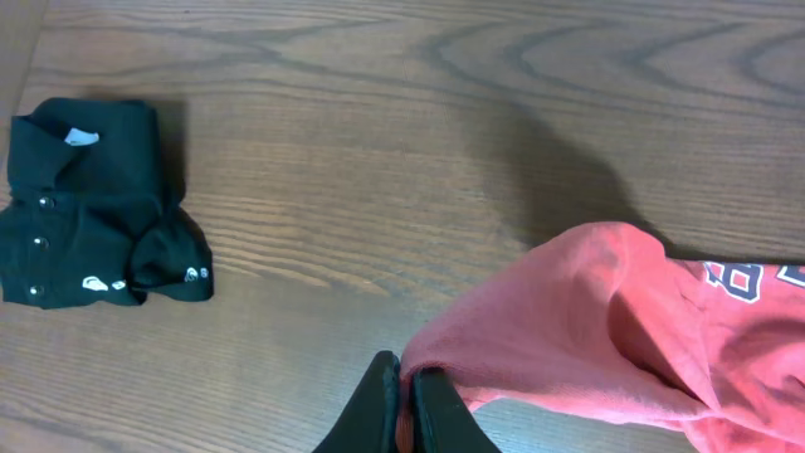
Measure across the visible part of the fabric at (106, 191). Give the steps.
Physical size: about 20.9 cm
Edge pixels: (106, 102), (106, 300)
Size in the image = 300 - 102 = 198 px
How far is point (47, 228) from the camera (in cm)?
38.2
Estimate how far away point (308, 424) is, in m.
0.383
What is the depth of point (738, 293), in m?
0.323
